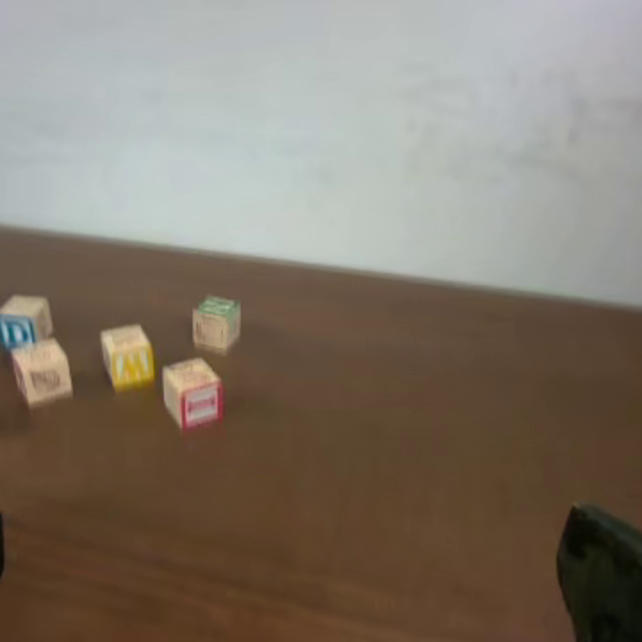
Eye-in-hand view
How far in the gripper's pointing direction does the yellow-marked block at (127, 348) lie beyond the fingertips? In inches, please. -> Still 11.5 inches.
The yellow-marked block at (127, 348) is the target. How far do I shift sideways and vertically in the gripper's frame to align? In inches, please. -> It's 4.3 inches left and 4.6 inches down.
